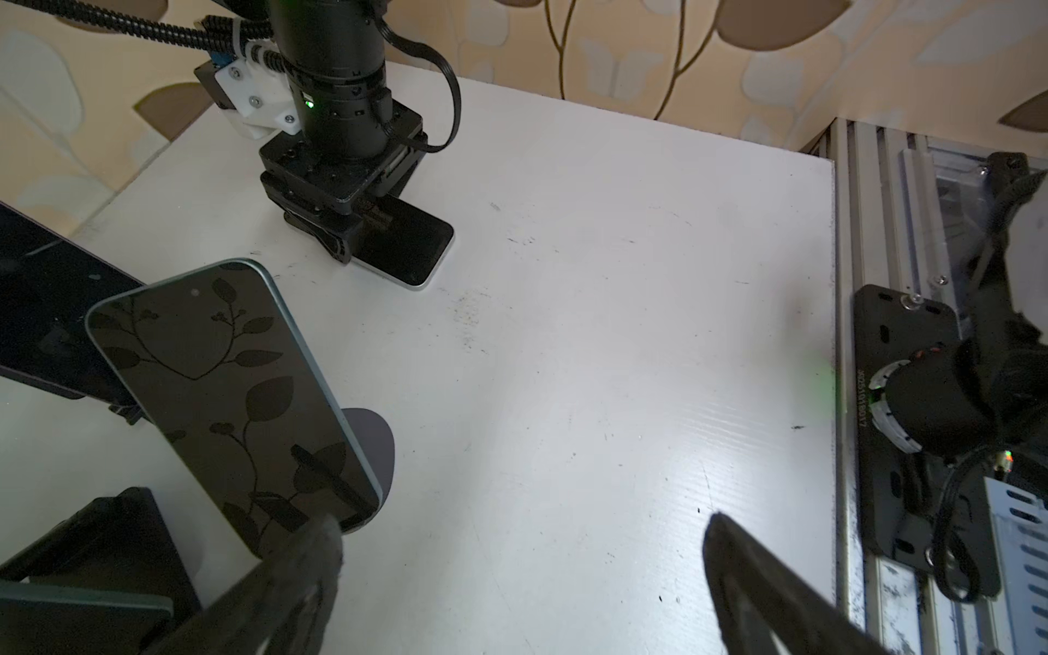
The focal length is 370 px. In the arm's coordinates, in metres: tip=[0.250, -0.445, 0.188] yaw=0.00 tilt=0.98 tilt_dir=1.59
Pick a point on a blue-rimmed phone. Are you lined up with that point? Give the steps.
Blue-rimmed phone: at (227, 391)
Where the gripper would land, going straight down: (527, 545)
Gap right in the image ≈ -0.139 m
Gap up in the image ≈ 0.059 m
Image right, in the arm's axes = (cos(yaw), sin(yaw)) = (cos(0.00), sin(0.00)) = (1.000, 0.000)
Image up, in the arm's axes = (-sin(yaw), cos(yaw)) = (0.000, 1.000)
Move = gap right × image right + gap up × image up = -0.139 × (1.000, 0.000) + 0.059 × (0.000, 1.000) = (-0.139, 0.059) m
New position = tip + move = (0.250, -0.445) + (-0.139, 0.059) = (0.111, -0.386) m
Distance to move = √((-0.139)² + 0.059²) = 0.151 m
Lined up (within 0.02 m)? 0.151 ≥ 0.02, so no
